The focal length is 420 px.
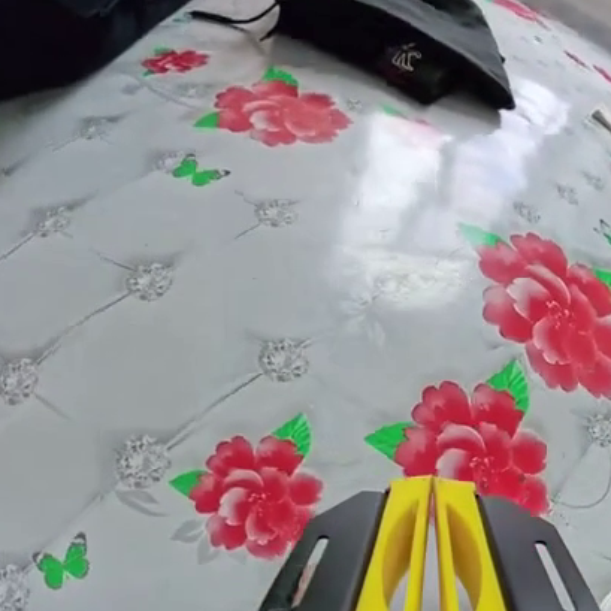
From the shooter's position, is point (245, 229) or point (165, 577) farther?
point (245, 229)

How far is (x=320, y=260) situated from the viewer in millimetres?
375

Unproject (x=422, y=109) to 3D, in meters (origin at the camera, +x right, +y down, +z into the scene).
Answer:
(0.136, -0.278, 0.567)

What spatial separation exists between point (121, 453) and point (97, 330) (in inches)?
3.80

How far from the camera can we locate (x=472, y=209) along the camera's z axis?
0.456 m

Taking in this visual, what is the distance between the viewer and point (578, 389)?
1.139ft

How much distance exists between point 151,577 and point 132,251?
0.817 feet

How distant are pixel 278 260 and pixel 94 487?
0.719ft

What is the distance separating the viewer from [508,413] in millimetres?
318

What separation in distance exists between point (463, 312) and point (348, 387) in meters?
0.136

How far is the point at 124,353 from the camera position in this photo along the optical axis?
304 mm

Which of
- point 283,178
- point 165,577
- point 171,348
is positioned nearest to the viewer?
point 165,577

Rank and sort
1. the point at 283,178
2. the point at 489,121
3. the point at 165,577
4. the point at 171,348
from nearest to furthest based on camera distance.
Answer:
the point at 165,577 → the point at 171,348 → the point at 283,178 → the point at 489,121

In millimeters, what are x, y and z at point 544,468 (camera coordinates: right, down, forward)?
(198, 127, 294)

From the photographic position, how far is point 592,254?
467 mm

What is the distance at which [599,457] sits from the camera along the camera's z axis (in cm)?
30.8

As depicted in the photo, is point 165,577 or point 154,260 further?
point 154,260

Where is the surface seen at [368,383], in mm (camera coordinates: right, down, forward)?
(46, 57, 314)

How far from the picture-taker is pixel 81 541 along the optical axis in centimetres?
22.7

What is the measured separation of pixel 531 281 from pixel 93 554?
1.479 feet

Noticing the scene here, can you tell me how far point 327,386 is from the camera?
0.308 metres

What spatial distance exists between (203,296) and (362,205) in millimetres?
178
